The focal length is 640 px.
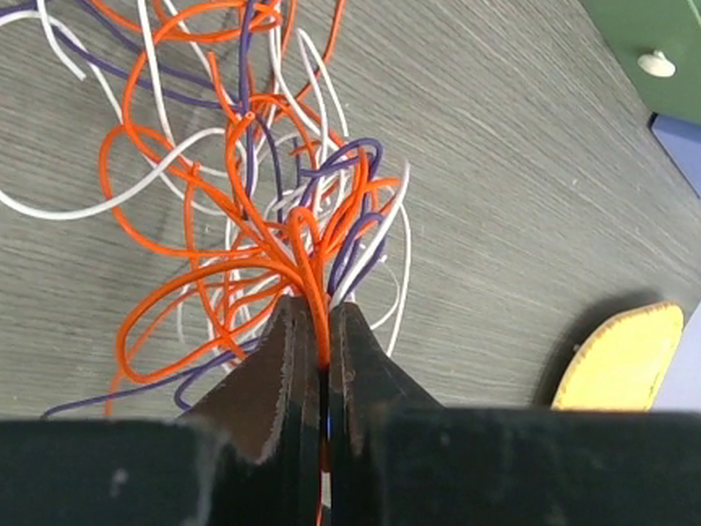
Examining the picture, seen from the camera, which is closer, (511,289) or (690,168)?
(511,289)

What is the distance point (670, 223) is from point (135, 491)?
62.2 centimetres

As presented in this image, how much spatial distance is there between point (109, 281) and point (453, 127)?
194 mm

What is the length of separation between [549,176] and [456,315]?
0.110 metres

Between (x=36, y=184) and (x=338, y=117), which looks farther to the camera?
(x=338, y=117)

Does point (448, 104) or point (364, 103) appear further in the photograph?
point (448, 104)

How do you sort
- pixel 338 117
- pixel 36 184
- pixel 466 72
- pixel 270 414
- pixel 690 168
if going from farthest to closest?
1. pixel 690 168
2. pixel 466 72
3. pixel 338 117
4. pixel 36 184
5. pixel 270 414

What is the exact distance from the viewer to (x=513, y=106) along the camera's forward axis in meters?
0.367

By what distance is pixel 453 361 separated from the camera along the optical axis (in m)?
0.443

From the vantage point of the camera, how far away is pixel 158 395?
29.6 cm

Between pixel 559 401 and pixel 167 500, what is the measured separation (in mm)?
539

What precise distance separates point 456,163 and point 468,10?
8.2 centimetres

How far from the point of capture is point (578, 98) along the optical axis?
40.3cm

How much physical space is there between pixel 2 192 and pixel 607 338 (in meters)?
0.475

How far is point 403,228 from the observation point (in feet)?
1.156

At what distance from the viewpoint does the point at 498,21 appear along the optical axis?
1.081 ft

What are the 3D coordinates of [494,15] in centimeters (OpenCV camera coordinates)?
(7.4, -12.8, 32.5)

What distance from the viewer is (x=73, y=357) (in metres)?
0.260

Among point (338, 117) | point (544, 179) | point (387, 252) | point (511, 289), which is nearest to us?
point (338, 117)

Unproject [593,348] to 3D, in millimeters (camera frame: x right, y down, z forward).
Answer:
(197, 69, 523)

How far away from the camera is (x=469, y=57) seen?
1.076 ft

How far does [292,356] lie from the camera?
0.106 meters

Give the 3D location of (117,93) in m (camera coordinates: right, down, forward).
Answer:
(-0.084, -0.061, 0.225)
